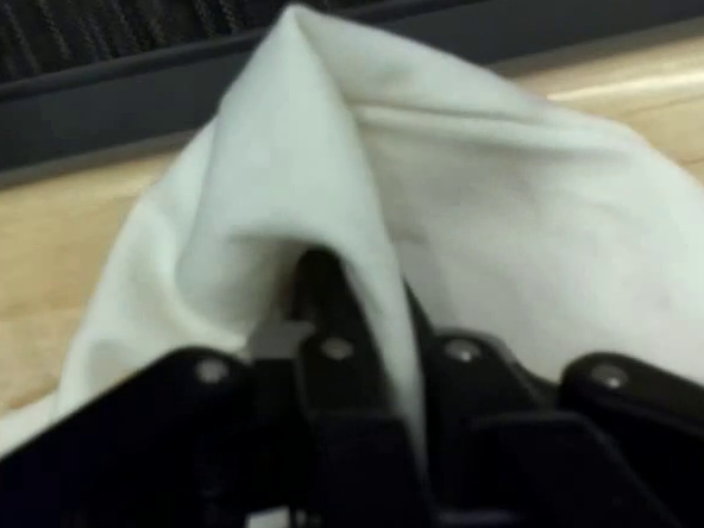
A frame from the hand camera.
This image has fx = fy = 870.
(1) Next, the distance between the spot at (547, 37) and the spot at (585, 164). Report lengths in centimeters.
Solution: 99.6 centimeters.
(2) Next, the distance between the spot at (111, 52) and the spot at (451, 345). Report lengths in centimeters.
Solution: 105.4 centimeters.
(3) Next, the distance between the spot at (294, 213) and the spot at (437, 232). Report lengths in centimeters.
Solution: 2.8 centimeters.
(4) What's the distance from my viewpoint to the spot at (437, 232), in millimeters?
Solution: 171 millimeters.
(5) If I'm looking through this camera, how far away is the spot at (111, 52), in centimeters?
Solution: 109.4 centimeters.
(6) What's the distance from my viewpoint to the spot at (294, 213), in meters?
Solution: 0.161 meters.
